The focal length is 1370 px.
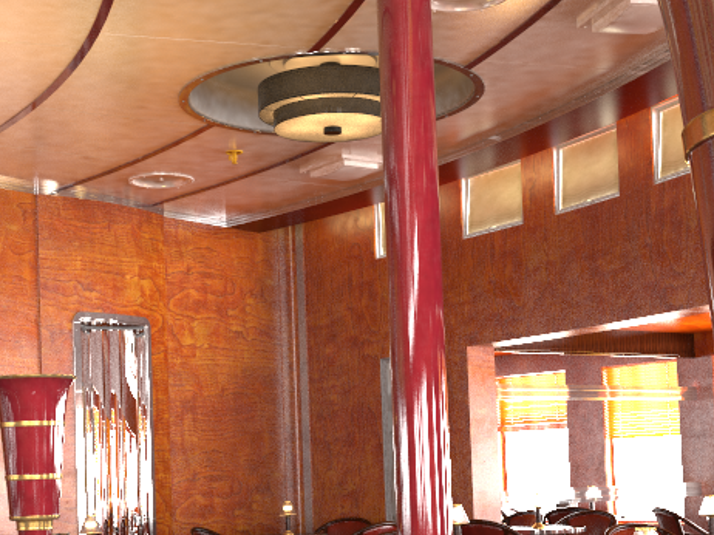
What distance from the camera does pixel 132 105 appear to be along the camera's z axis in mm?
7585

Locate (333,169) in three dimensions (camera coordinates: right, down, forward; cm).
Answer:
(-16, -64, 907)

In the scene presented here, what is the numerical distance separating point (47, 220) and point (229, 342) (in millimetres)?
2008

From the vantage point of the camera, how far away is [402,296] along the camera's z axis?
198 inches

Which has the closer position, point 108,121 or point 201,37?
point 201,37

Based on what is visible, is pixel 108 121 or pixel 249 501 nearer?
pixel 108 121

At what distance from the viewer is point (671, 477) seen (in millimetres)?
11424

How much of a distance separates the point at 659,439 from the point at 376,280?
2756 mm

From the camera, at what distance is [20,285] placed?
365 inches

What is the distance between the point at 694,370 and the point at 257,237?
3.90 meters

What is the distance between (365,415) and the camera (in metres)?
10.8

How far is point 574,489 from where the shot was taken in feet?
35.1

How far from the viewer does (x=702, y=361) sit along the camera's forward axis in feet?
38.5

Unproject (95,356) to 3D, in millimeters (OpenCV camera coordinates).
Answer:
(-1907, 645, 9907)

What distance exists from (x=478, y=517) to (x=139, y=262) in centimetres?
310

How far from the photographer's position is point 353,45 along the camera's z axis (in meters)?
6.71

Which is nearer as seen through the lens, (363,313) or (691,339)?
(363,313)

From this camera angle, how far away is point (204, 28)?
6.37 meters

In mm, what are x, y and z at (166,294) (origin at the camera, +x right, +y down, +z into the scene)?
(-1447, 206, 10375)

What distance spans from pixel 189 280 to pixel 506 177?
8.42ft

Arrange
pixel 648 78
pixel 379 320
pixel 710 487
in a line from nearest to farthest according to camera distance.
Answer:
1. pixel 648 78
2. pixel 379 320
3. pixel 710 487

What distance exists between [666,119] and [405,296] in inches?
156

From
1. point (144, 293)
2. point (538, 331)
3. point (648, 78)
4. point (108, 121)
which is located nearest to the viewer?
point (648, 78)
